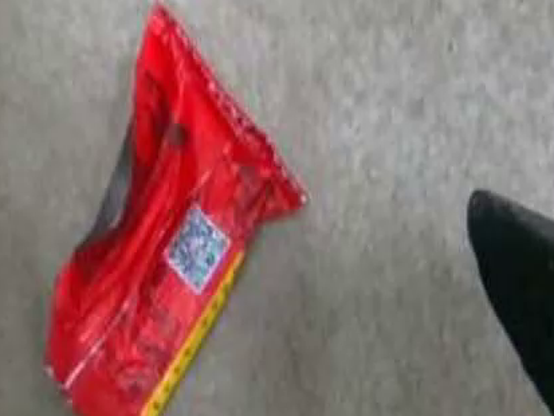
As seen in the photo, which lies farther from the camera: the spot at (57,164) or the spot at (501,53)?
It would be the spot at (501,53).
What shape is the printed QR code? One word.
Square
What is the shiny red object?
It is a crinkled packet or wrapper.
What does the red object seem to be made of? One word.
Plastic
